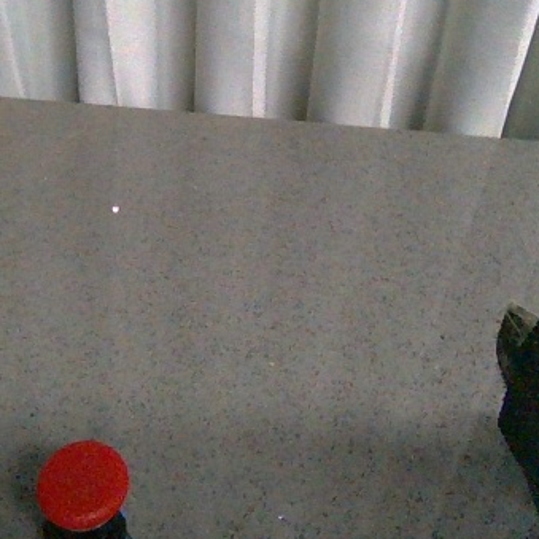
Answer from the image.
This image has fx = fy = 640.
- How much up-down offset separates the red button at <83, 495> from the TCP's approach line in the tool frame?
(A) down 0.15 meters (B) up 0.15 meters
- A
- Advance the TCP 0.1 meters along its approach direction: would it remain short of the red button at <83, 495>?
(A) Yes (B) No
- B
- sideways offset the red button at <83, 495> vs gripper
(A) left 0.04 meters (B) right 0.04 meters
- A
